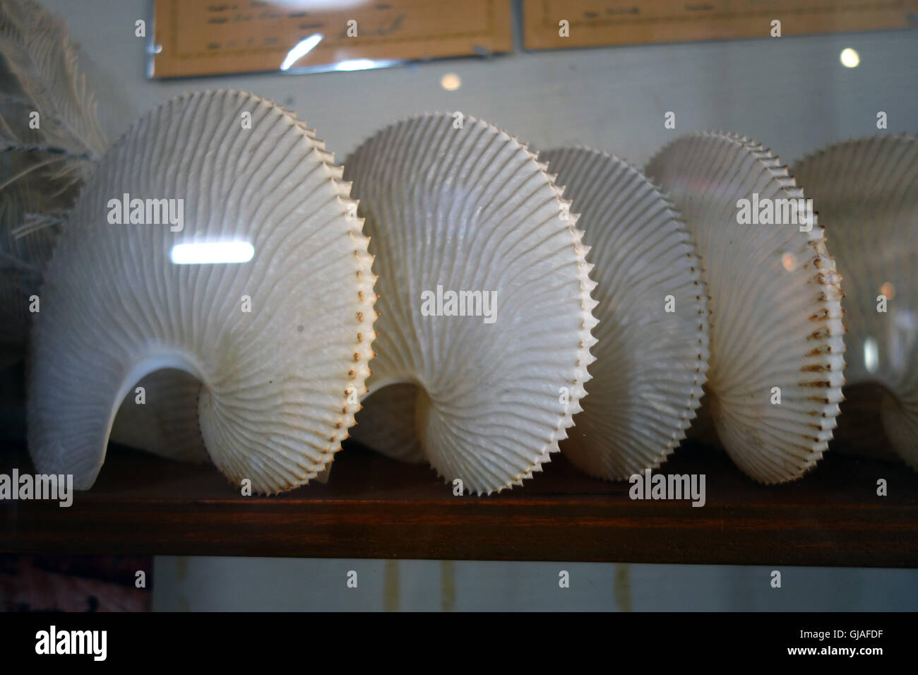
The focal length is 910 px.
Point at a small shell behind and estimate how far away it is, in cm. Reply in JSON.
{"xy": [474, 249], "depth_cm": 35.6}
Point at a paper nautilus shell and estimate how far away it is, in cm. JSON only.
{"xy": [207, 295], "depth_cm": 34.0}
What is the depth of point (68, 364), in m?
0.372
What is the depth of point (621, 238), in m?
0.386
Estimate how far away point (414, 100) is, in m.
0.386
